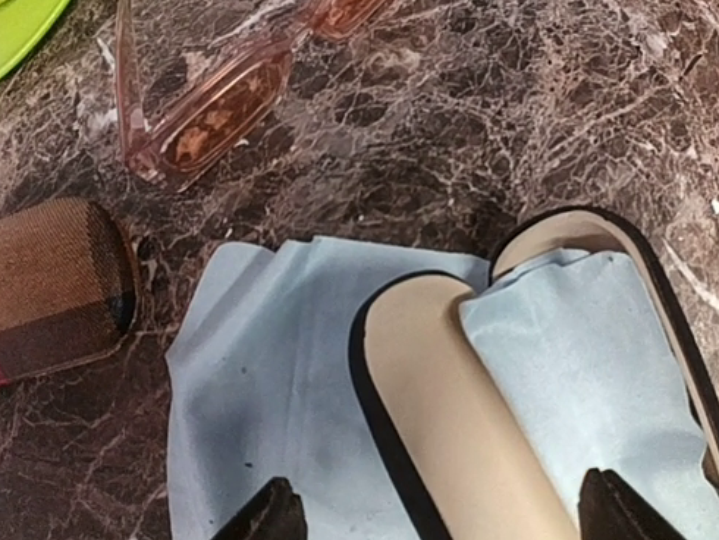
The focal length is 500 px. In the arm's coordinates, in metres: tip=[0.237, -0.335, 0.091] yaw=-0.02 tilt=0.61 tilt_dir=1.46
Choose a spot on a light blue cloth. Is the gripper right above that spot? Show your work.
Light blue cloth: pixel (567, 335)
Going straight down, the gripper lands at: (436, 460)
Offset right in the picture ~ 0.045 m
Offset up in the picture ~ 0.032 m
Picture right, in the arm's axes = (cos(yaw), sin(yaw)) = (cos(-0.02), sin(-0.02)) = (1.000, -0.020)
Picture up, in the arm's axes = (-sin(yaw), cos(yaw)) = (0.020, 1.000)
Move = offset right * picture right + offset up * picture up = 0.045 * (1.000, -0.020) + 0.032 * (0.020, 1.000) = (0.046, 0.031) m
New position = tip + move = (0.237, -0.335) + (0.046, 0.031) = (0.283, -0.304) m
Distance to move = sqrt(0.046**2 + 0.031**2) = 0.055 m
Lined up (within 0.02 m)? 0.055 >= 0.02, so no
